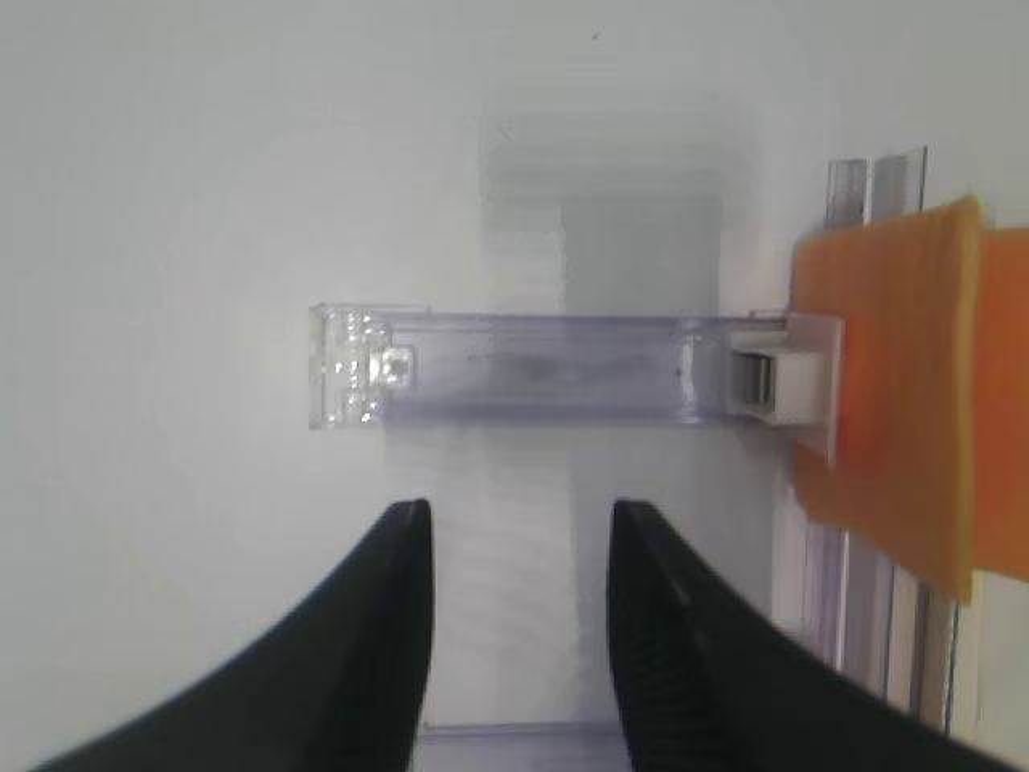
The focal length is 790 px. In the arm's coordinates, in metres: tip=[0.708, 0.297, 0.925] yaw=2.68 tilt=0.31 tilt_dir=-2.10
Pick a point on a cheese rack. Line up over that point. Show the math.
Cheese rack: at (531, 365)
Spot straight below the gripper: (505, 411)
Offset right in the picture ≈ 0.008 m
Offset up in the picture ≈ 0.015 m
Picture right, in the arm's axes = (cos(yaw), sin(yaw)) = (cos(2.68), sin(2.68)) = (-0.895, 0.445)
Picture up, in the arm's axes = (-sin(yaw), cos(yaw)) = (-0.445, -0.895)
Move = offset right * picture right + offset up * picture up = 0.008 * (-0.895, 0.445) + 0.015 * (-0.445, -0.895) = (-0.014, -0.010) m
Target = tip + move = (0.708, 0.297) + (-0.014, -0.010) = (0.694, 0.287) m
Length of the move = sqrt((-0.014)^2 + (-0.010)^2) = 0.017 m
Already lined up (within 0.02 m)? 0.017 < 0.02, so yes
